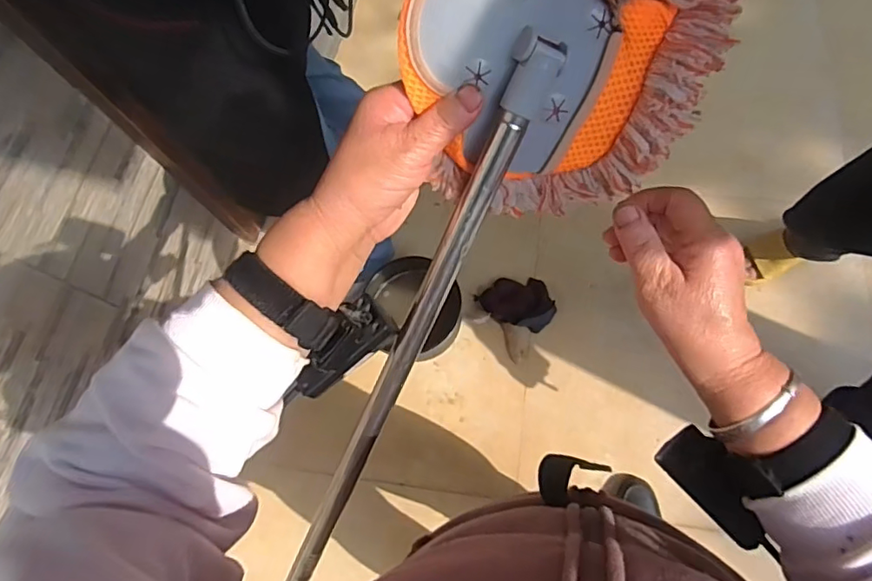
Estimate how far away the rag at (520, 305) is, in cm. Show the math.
Edge pixels: (474, 295), (554, 316)
Physical span ~ 17.9 cm
Span in pixels = sqrt((554 - 474)**2 + (316 - 295)**2) = 83 px
Focal length ~ 550 px
Depth = focal length * physical span / span in pixels = 550 * 17.9 / 83 = 118.6 cm
